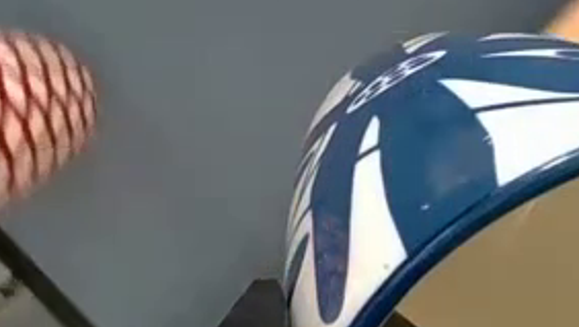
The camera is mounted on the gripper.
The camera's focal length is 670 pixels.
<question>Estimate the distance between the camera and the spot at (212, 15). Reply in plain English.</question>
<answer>From where the picture was taken, the spot at (212, 15) is about 33.7cm away.</answer>
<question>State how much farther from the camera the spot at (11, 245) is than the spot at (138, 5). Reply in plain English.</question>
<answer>The depth of the spot at (11, 245) exceeds that of the spot at (138, 5) by 5.5cm.</answer>
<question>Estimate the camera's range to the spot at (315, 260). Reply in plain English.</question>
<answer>As far as I can tell, the spot at (315, 260) is 9.4cm from the camera.</answer>
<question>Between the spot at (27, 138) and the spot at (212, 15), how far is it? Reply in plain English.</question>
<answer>As the crow flies, the spot at (212, 15) to the spot at (27, 138) is 11.0cm.</answer>
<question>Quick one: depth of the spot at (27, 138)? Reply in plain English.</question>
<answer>Along the camera's viewing axis, the spot at (27, 138) is 28.8cm out.</answer>
